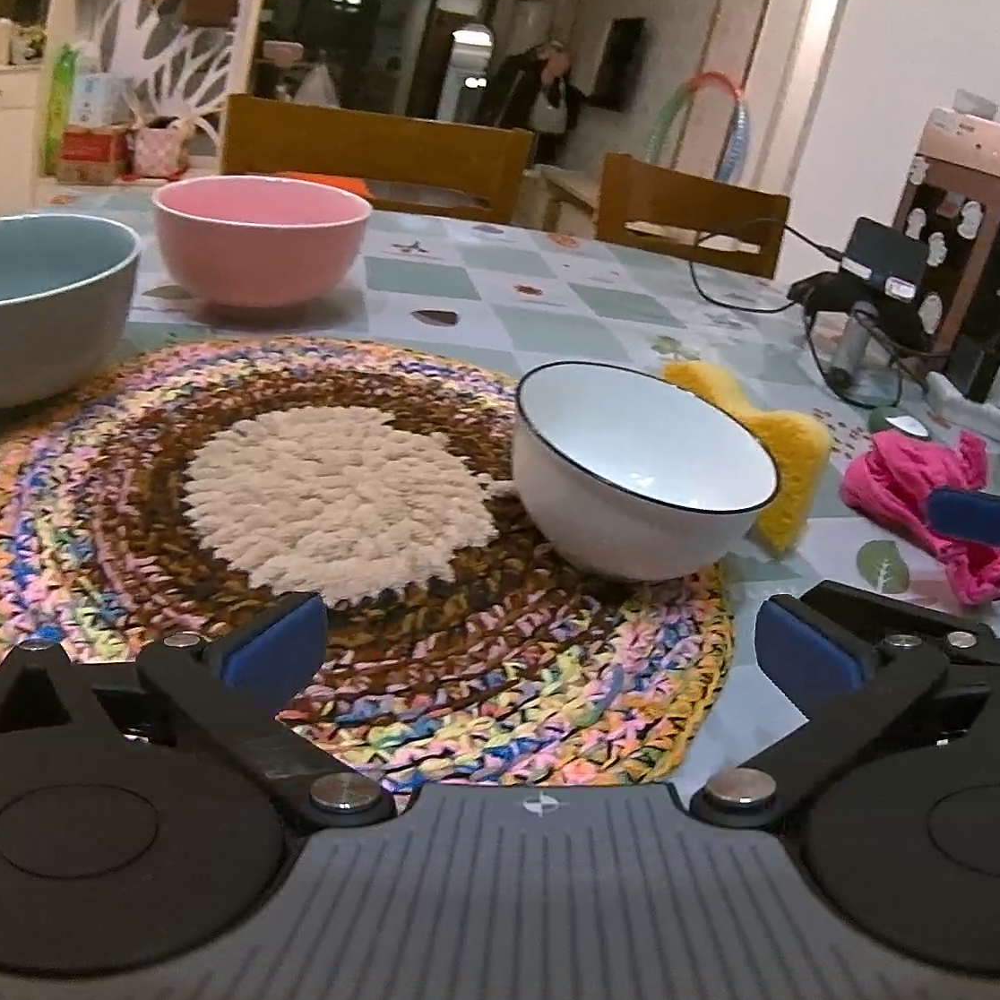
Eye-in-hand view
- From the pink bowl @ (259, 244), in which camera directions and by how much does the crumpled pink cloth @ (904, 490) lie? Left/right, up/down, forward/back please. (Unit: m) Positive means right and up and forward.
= 0.398, -0.150, 0.006
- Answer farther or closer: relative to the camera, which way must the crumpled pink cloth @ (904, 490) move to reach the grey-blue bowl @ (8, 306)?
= closer
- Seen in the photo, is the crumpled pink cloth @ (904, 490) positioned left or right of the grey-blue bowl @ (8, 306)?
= right
